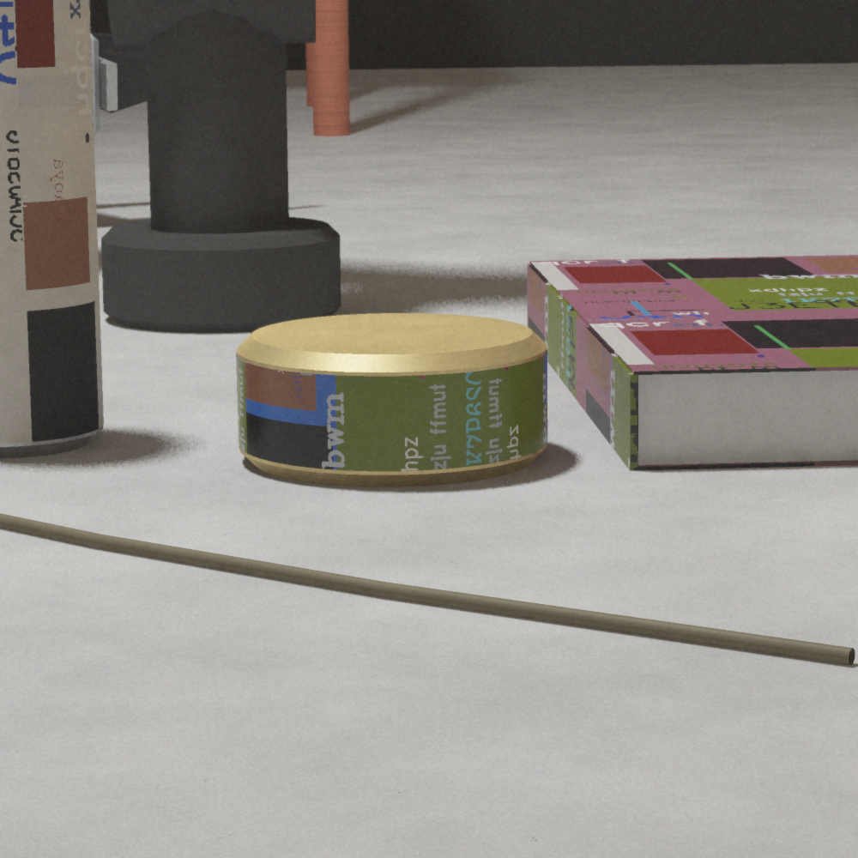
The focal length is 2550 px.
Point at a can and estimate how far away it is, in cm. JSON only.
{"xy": [392, 399], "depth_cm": 65.9}
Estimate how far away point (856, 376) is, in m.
0.687
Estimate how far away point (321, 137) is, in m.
1.929
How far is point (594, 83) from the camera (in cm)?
266.7
